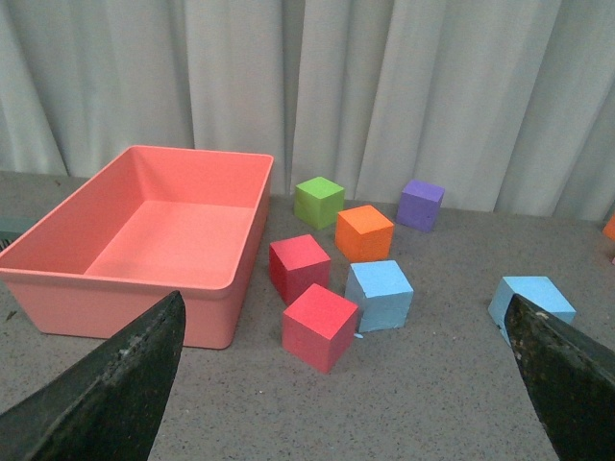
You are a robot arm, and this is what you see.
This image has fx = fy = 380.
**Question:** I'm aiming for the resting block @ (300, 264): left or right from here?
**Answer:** Left

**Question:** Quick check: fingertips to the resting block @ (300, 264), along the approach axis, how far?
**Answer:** About 31.2 cm

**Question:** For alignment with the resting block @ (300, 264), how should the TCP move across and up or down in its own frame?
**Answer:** 1.6 cm to the left, 19.6 cm down

